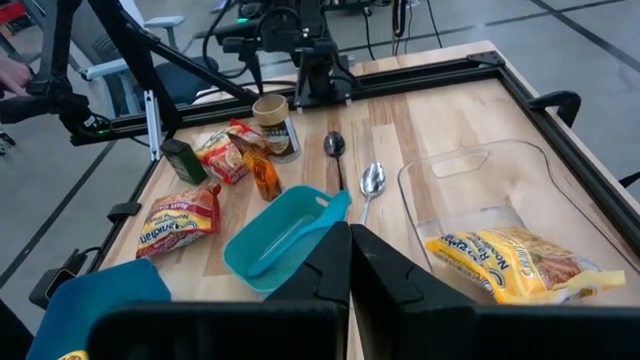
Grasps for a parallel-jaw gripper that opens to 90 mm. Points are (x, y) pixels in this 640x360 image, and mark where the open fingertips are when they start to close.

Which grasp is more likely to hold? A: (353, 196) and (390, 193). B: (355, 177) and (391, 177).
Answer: B

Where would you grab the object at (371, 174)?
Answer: [[354, 183], [390, 182]]

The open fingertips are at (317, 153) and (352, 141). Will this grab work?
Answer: Yes

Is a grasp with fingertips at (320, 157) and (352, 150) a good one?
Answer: No

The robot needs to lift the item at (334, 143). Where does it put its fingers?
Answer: [[319, 150], [350, 143]]

